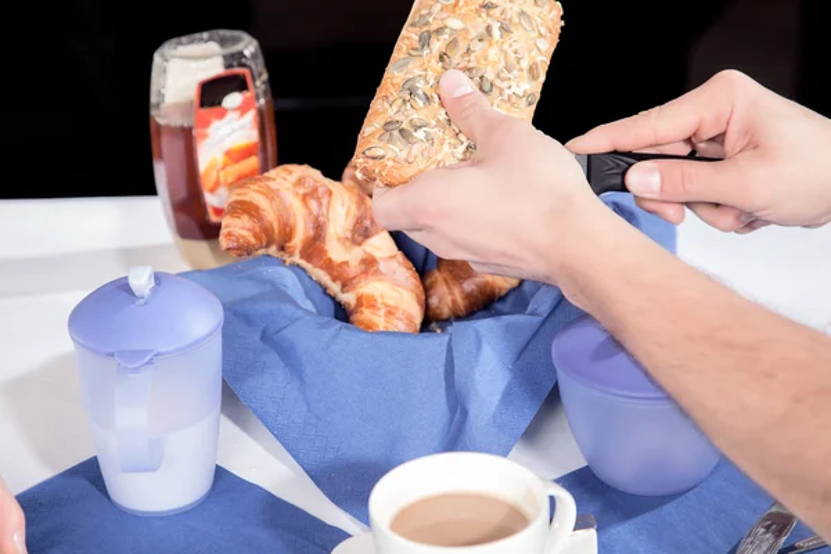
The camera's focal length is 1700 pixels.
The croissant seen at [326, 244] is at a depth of 108.4 cm.
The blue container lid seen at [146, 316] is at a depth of 88.8 cm.
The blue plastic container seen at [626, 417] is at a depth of 89.7 cm.
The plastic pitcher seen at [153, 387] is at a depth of 89.5 cm.
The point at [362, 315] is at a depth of 103.9 cm.
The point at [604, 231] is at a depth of 87.0 cm.
